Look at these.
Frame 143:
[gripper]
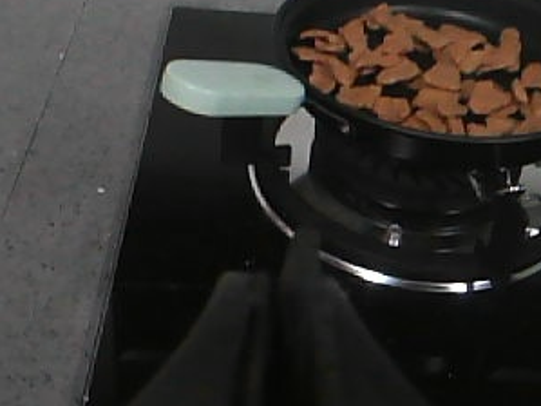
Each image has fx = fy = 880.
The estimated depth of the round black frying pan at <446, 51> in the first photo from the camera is 0.447 metres.
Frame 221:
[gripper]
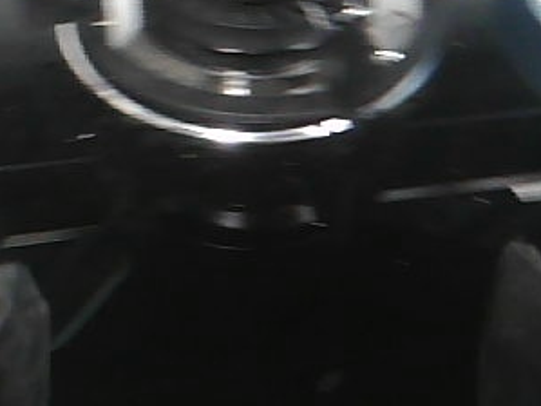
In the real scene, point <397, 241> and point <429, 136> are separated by 0.058 metres, point to point.
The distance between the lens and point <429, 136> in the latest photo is 0.370 metres.
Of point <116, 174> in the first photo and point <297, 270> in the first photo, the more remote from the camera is point <116, 174> in the first photo.
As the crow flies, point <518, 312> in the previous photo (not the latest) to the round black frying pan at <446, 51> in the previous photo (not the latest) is 0.134 metres.
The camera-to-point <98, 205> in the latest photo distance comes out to 0.343 metres.
